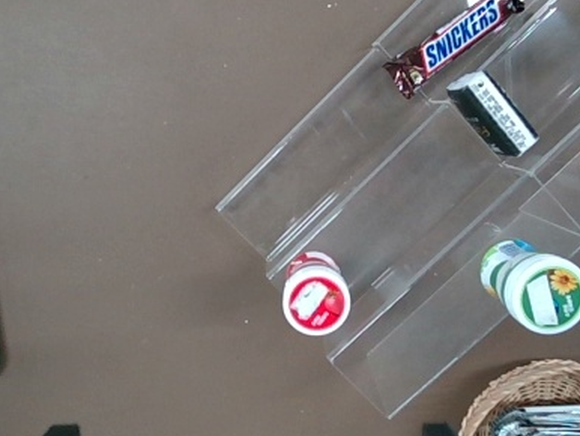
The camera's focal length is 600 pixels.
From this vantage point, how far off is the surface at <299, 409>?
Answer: Around 65.6 cm
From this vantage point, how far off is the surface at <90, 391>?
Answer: Around 65.9 cm
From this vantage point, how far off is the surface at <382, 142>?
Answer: Around 61.1 cm
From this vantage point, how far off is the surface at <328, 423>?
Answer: Around 65.7 cm
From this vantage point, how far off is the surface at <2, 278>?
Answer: Around 64.4 cm
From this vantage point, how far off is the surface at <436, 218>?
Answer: Around 62.0 cm
